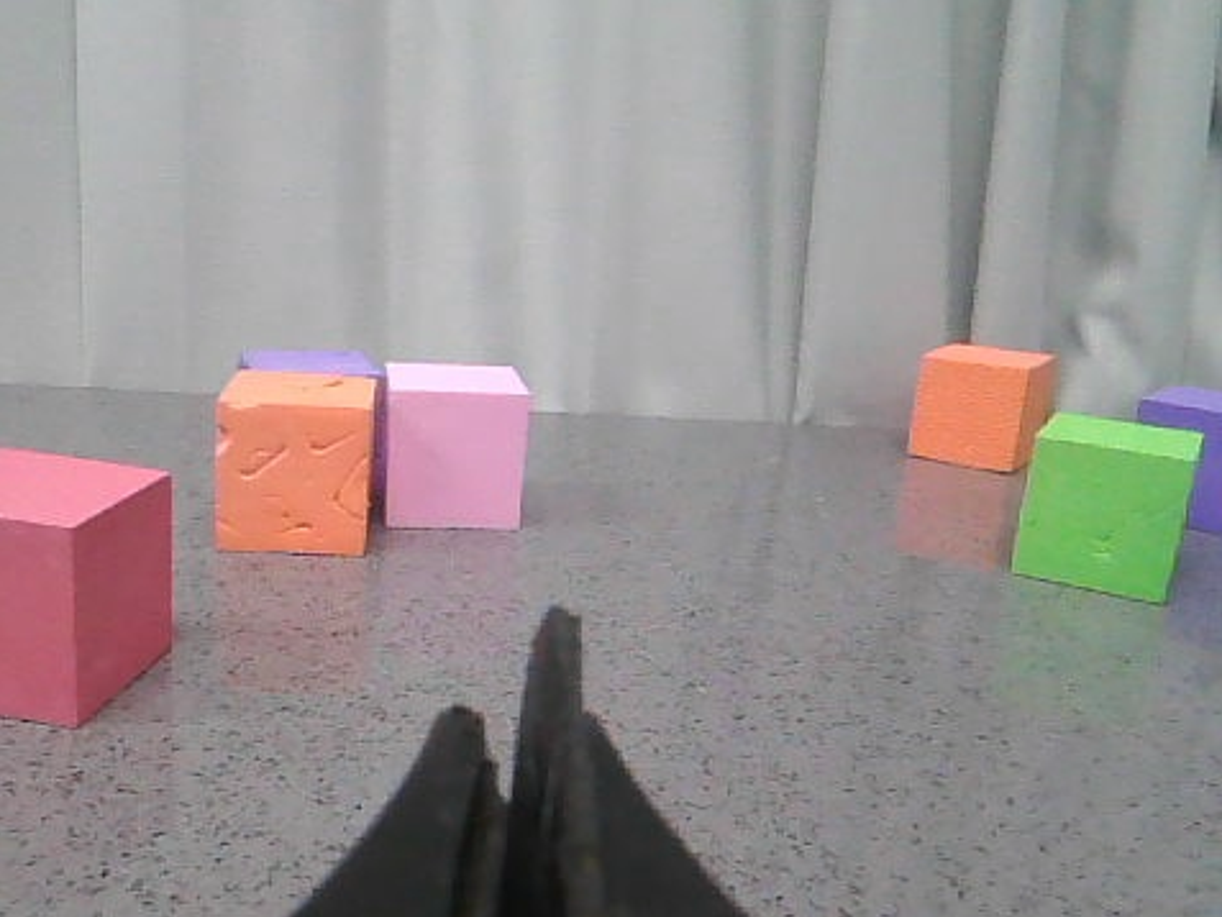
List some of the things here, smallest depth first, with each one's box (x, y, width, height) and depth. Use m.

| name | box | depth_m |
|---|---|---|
| orange cube | [215, 371, 162, 185] | 0.494 |
| green cube | [1012, 412, 192, 190] | 0.518 |
| pink cube | [384, 364, 146, 166] | 0.539 |
| purple cube | [238, 348, 149, 154] | 0.582 |
| orange cube | [909, 343, 146, 131] | 0.710 |

